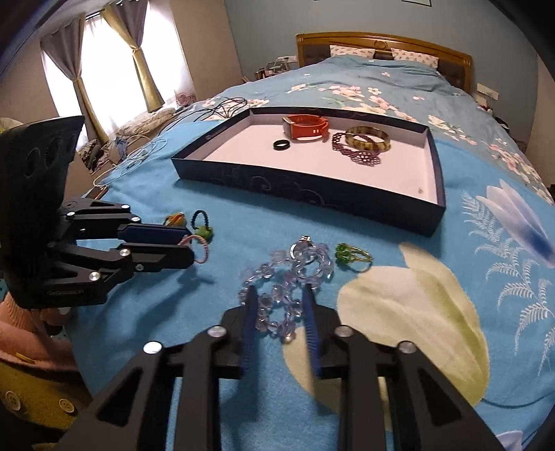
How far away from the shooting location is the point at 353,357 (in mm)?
62

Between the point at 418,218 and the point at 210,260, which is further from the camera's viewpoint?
the point at 210,260

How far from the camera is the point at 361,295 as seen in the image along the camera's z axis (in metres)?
0.12

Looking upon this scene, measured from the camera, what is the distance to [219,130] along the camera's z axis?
0.29m

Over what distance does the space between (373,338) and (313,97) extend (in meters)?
0.64

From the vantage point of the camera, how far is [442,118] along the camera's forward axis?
543 mm

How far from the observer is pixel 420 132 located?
8.48 inches

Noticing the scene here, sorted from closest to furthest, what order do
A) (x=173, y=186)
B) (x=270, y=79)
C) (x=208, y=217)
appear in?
(x=208, y=217) < (x=173, y=186) < (x=270, y=79)

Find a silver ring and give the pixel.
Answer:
[304,243]

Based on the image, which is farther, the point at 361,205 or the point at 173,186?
the point at 173,186

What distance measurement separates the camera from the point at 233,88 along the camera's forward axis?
3.555ft

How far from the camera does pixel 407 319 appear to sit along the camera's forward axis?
10.5 centimetres

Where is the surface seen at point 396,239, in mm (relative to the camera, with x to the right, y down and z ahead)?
(88, 0, 142)

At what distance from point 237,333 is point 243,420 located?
60 millimetres

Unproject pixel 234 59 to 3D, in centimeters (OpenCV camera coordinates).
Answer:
(-58.4, -239.7, 202.0)

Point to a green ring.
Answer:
[347, 255]

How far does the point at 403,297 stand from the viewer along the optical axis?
0.11 meters

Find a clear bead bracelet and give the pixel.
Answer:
(284,278)

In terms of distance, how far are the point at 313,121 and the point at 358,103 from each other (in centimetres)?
33.6

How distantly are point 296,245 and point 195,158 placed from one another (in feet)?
0.69
